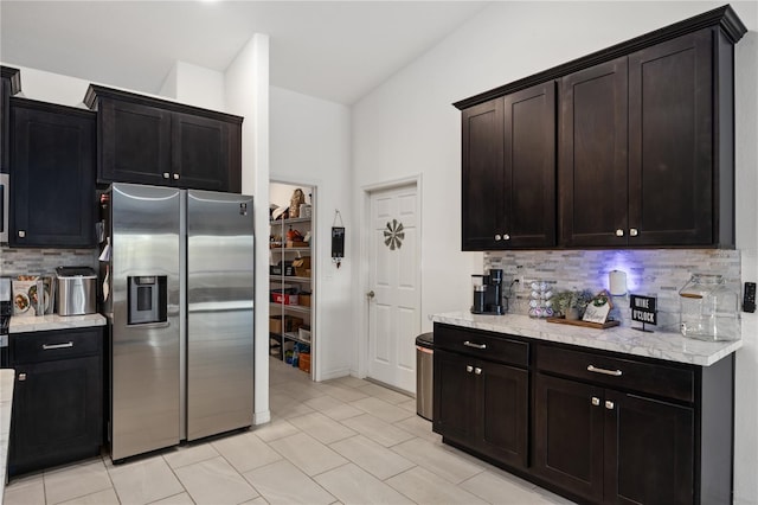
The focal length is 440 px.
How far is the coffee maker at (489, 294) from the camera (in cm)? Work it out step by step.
Opposite edges: (492, 268), (492, 314)
True size ~ 34.6 cm
Apparent size = 314 - 268 = 46 px
Depth = focal length * true size / apparent size = 440 * 34.6 / 46 = 331.0 cm
